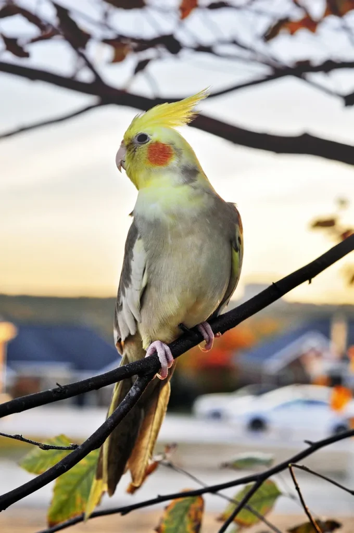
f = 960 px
Q1. open gripper how much for the cockatiel in cm? Return JSON.
A1. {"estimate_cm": 7.3}

